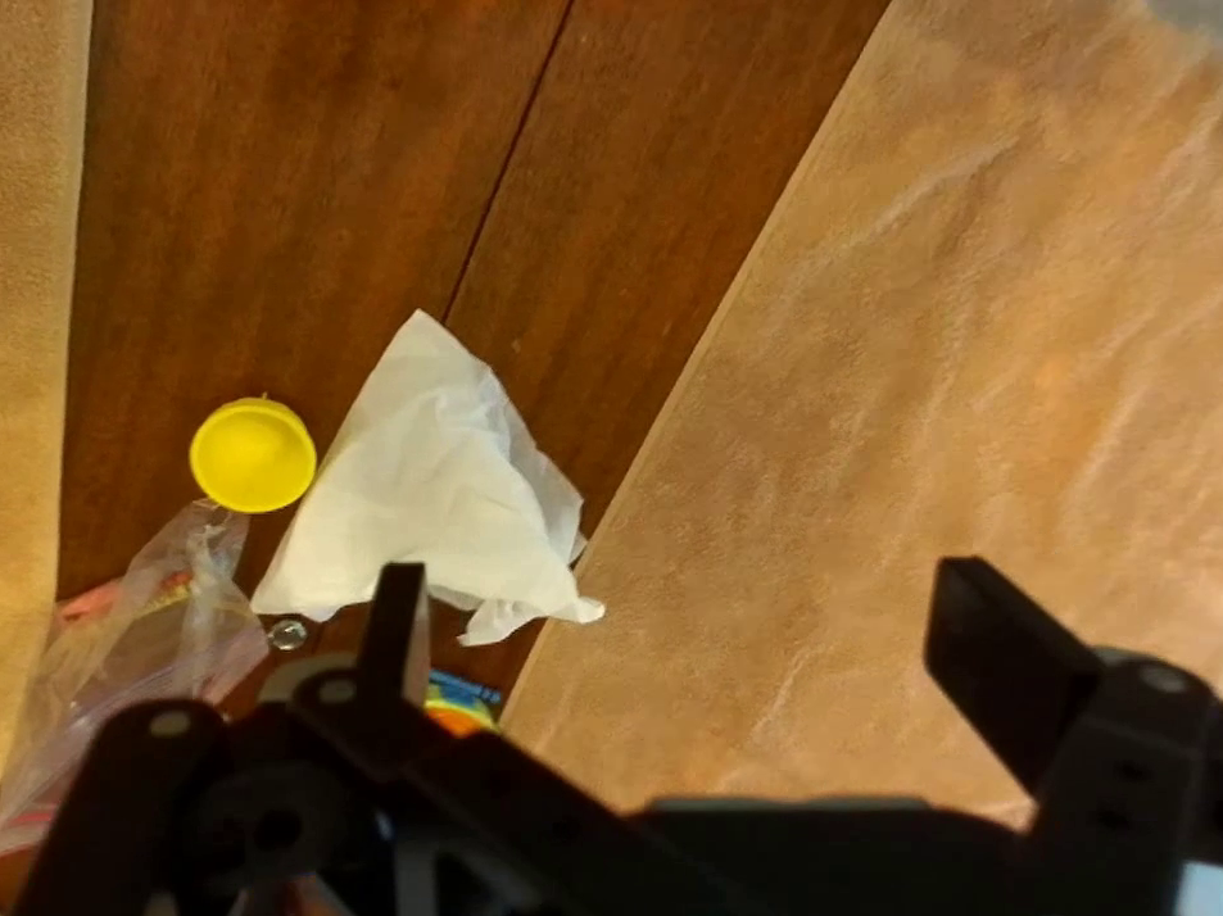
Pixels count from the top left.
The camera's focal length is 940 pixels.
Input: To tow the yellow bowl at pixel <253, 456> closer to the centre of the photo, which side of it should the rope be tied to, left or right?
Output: Right.
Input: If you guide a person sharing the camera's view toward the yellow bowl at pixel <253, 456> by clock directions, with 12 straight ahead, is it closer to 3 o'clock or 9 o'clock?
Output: 9 o'clock.
